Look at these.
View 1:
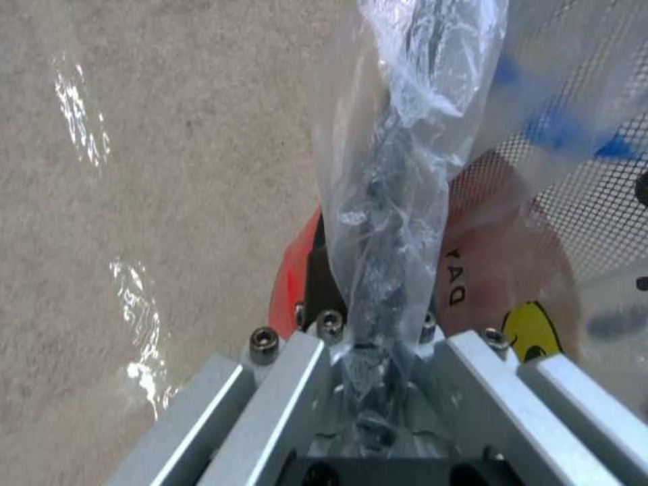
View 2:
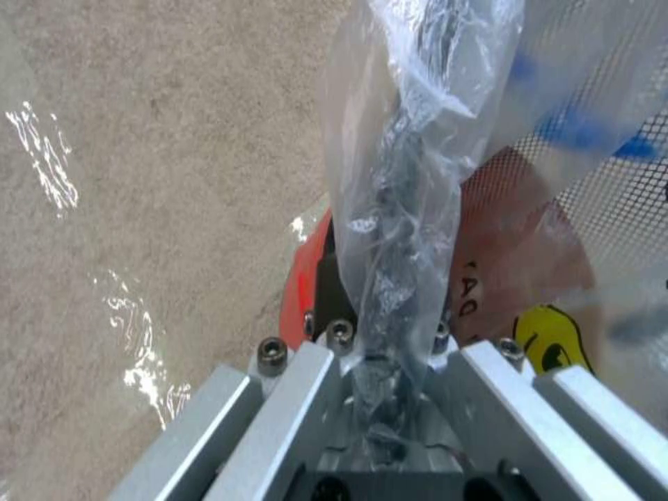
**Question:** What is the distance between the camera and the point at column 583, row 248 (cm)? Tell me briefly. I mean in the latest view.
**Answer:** Roughly 19.9 centimeters.

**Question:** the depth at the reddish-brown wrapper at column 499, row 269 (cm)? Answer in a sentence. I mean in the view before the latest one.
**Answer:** The reddish-brown wrapper at column 499, row 269 sits about 22.1 centimeters away.

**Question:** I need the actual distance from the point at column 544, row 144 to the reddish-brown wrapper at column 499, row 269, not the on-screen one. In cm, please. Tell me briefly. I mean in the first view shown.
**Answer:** Best guess: 6.5 centimeters.

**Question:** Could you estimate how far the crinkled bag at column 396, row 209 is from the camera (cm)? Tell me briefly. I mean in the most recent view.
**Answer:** Somewhere near 9.4 centimeters.

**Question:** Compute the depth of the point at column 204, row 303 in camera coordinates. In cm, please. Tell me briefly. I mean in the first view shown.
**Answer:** Somewhere near 42.8 centimeters.

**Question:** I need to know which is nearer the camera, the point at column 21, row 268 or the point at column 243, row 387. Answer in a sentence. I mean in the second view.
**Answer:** That's the point at column 243, row 387.

